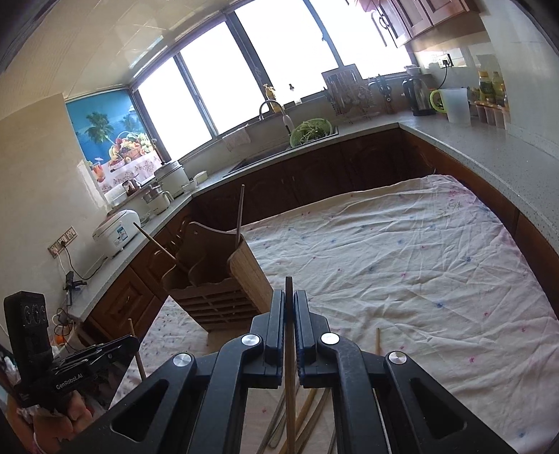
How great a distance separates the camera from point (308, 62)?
1.457 meters

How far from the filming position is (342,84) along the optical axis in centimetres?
121.8

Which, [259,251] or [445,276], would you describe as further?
[259,251]

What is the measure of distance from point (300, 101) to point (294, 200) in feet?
2.793

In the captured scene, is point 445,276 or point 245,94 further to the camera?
point 245,94

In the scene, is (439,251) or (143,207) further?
(143,207)

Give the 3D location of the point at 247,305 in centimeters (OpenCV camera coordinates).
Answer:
(-4.7, 11.4, 30.5)

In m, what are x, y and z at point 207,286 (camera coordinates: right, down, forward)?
(-0.101, 0.083, 0.292)

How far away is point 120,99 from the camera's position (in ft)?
5.270

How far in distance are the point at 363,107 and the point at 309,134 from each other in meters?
0.436

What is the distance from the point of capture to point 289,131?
1.535m

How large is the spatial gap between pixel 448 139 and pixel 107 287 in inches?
59.41

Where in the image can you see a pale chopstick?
[289,388]

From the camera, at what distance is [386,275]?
31.3 centimetres

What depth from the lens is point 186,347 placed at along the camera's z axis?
35.0 cm

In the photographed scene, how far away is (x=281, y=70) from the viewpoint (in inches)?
60.69

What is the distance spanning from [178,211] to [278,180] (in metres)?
0.687

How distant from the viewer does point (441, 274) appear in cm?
26.0
